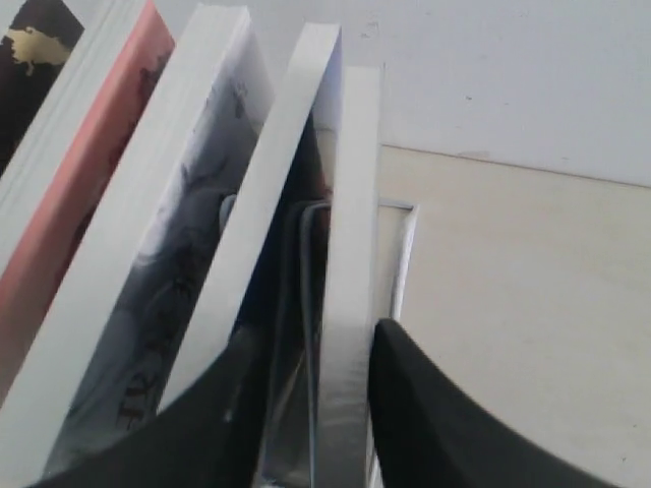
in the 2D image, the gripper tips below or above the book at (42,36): Below.
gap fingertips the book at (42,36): 166 mm.
